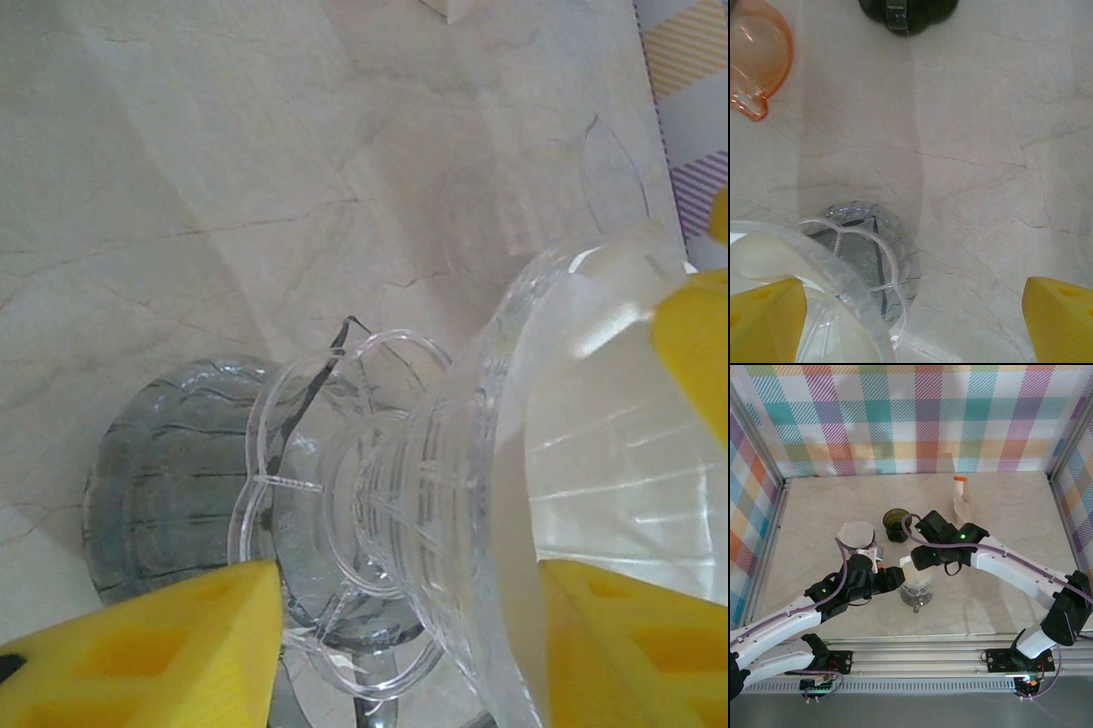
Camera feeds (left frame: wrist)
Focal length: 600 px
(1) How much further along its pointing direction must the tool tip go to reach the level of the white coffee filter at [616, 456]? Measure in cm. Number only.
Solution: 5.1
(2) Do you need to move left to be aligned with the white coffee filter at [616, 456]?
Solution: No
